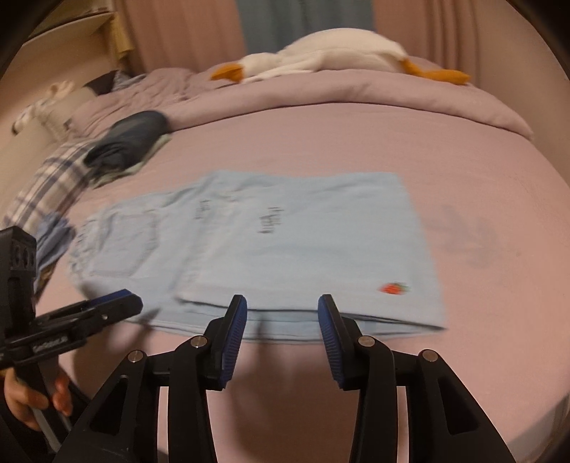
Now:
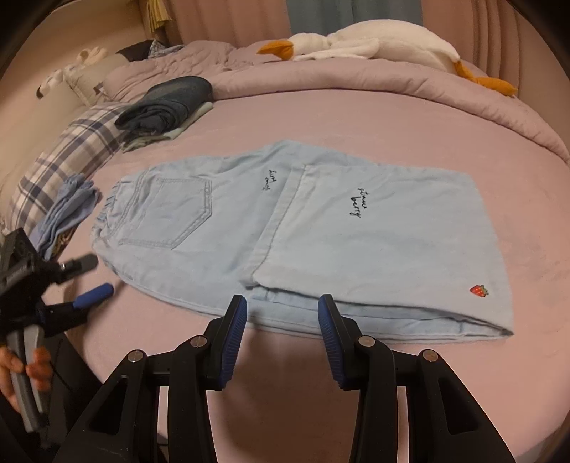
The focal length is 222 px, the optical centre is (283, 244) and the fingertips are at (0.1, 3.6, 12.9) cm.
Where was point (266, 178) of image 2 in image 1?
[197, 208]
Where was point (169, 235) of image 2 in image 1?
[126, 264]
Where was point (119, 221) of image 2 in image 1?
[89, 255]
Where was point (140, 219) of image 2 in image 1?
[105, 253]
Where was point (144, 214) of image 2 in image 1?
[108, 248]
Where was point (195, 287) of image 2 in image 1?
[146, 307]
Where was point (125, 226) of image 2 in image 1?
[94, 259]
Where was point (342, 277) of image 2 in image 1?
[254, 288]
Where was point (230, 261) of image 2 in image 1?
[170, 282]
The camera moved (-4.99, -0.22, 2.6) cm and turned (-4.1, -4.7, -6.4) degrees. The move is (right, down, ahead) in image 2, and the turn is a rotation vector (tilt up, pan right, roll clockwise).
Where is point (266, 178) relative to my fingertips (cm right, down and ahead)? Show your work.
Same point in image 1: (197, 208)
Lens distortion: too large to triangulate
Depth ≈ 21.2 cm
Right of the camera ≈ -1.6 cm
Down from the camera ≈ -6.5 cm
From the fingertips = (right, down, depth) - fingertips = (-1.6, -6.5, 21.2) - (0.1, 3.6, 12.9) = (-1.7, -10.1, 8.3) cm
Between the fingers? no
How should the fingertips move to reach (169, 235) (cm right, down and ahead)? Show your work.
Same point in image 1: (126, 264)
Lens distortion: too large to triangulate
Depth ≈ 19.0 cm
Right of the camera ≈ -10.8 cm
Down from the camera ≈ -0.9 cm
From the fingertips = (right, down, depth) - fingertips = (-10.8, -0.9, 19.0) - (0.1, 3.6, 12.9) = (-10.9, -4.5, 6.1) cm
Between the fingers? no
